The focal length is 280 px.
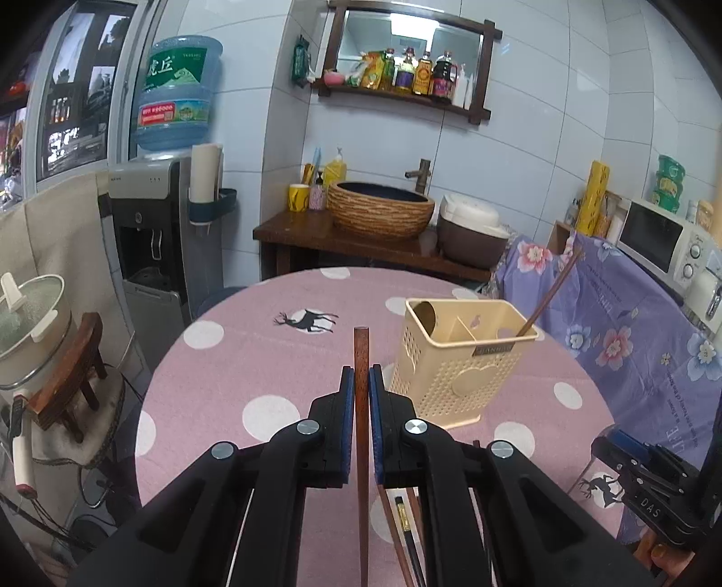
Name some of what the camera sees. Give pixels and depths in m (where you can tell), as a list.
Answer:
- cream perforated utensil holder [455, 361]: 0.232 m
- pink dotted round table [252, 361]: 0.365 m
- pot [32, 325]
- brown chopstick [361, 433]
- water dispenser [153, 235]

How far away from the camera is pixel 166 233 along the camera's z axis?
63.0 cm

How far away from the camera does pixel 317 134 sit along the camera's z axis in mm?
1045

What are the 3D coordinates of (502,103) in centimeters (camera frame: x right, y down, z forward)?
(61.8, -88.2, 86.6)

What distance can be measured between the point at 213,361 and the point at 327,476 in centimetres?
34.9

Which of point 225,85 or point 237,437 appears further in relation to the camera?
point 225,85

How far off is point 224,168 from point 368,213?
0.529 metres

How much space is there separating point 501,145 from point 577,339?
0.880 m

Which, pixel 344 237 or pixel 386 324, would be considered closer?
pixel 386 324

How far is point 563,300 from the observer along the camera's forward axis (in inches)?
31.33

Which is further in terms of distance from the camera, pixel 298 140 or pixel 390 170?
pixel 390 170

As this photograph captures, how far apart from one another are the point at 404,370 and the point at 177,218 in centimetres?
73.3

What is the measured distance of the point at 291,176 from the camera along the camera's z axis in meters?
1.047

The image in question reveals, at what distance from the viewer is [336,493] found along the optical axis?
229mm

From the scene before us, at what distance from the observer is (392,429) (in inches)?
3.17

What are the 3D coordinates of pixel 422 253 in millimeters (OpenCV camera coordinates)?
(187, -154, 837)

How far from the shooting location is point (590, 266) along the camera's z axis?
82.8 cm

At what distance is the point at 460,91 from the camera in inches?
32.25
